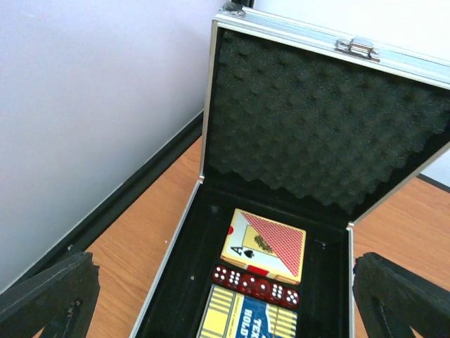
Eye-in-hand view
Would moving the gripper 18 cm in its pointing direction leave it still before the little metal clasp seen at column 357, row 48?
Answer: No
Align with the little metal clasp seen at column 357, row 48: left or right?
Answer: Should be right.
